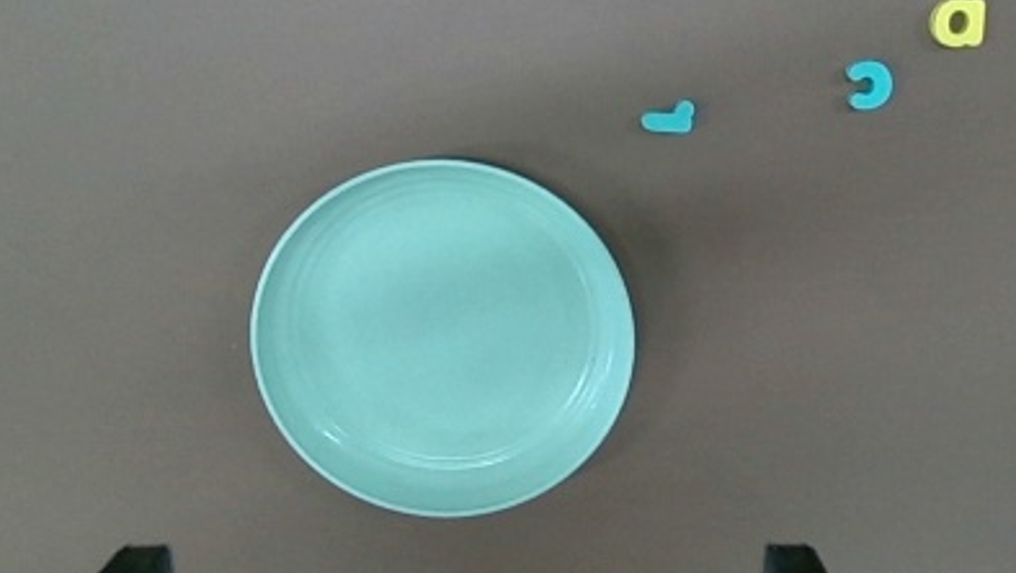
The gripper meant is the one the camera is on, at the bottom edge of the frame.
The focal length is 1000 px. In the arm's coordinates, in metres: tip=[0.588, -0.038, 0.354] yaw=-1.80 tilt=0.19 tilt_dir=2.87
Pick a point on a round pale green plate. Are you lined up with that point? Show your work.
Round pale green plate: at (442, 321)
Spot straight below the gripper: (517, 118)
Gap right in the image ≈ -0.043 m
Gap up in the image ≈ -0.108 m
Image right, in the arm's axes = (cos(yaw), sin(yaw)) = (cos(-1.80), sin(-1.80)) = (-0.227, -0.974)
Image up, in the arm's axes = (-sin(yaw), cos(yaw)) = (0.974, -0.227)
Move = gap right × image right + gap up × image up = -0.043 × (-0.227, -0.974) + (-0.108) × (0.974, -0.227) = (-0.095, 0.066) m
Goal = tip + move = (0.588, -0.038) + (-0.095, 0.066) = (0.493, 0.028) m
Distance to move = √((-0.095)² + 0.066²) = 0.116 m
Lined up (within 0.02 m)? 0.116 ≥ 0.02, so no
